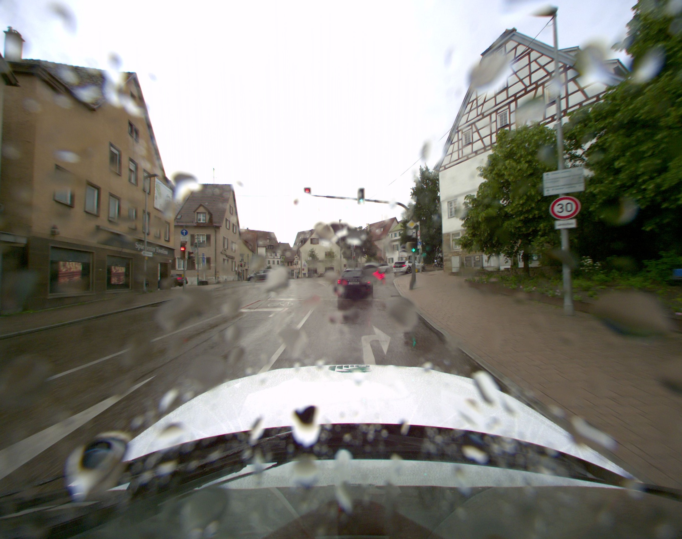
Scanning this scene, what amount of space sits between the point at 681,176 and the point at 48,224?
63.6ft

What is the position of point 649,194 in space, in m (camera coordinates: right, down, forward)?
(8.36, -1.98, 7.01)

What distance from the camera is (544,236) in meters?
10.6

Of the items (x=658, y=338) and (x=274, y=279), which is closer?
(x=658, y=338)

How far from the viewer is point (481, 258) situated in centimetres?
2079

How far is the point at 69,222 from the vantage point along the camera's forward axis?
11.8 meters

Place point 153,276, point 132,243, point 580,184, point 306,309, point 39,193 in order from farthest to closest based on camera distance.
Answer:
point 153,276
point 132,243
point 39,193
point 306,309
point 580,184

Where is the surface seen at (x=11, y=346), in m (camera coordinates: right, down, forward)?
(-6.90, 1.60, 5.26)

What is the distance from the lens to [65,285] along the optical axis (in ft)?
38.4

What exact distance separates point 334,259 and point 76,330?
150 ft

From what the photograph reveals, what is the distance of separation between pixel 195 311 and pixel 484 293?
39.5 feet

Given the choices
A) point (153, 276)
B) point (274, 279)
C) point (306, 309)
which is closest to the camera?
point (306, 309)

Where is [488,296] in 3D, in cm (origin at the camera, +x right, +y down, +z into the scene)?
(592, 117, 1060)

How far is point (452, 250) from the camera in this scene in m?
23.9

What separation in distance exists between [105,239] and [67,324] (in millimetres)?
8930

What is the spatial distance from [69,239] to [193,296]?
568cm

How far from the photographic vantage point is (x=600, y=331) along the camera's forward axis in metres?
5.16

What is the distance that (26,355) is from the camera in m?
4.65

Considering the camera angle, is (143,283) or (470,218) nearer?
(470,218)

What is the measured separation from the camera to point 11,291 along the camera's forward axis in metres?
9.40

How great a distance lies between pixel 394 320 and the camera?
7578 mm

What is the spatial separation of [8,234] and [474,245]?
18.7 metres

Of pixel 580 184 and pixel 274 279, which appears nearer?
pixel 580 184
